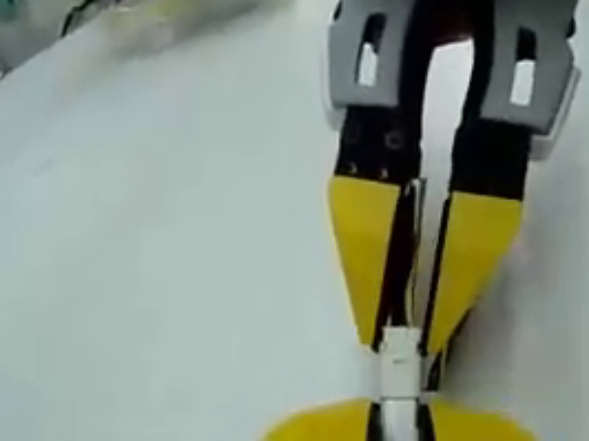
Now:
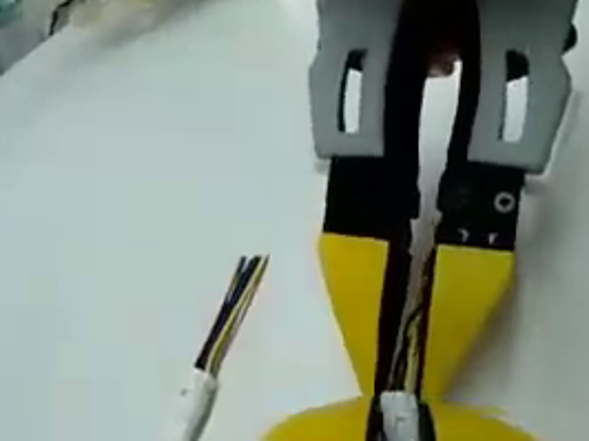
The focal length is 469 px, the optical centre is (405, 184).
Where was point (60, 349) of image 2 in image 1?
[96, 355]
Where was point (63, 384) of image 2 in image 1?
[100, 390]
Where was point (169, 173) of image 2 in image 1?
[206, 192]
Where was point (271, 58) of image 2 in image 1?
[303, 87]
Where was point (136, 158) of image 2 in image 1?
[169, 173]
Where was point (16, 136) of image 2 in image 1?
[35, 134]
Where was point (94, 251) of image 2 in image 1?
[129, 262]
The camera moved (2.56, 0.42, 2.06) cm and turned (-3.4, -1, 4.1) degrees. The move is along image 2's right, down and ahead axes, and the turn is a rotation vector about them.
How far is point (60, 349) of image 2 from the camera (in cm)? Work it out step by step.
Same point in image 1: (96, 355)
Lens distortion: too large to triangulate
Depth ≈ 18.0 cm
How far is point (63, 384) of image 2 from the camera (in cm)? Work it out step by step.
Same point in image 1: (100, 390)
Lens distortion: too large to triangulate
Depth ≈ 16.4 cm
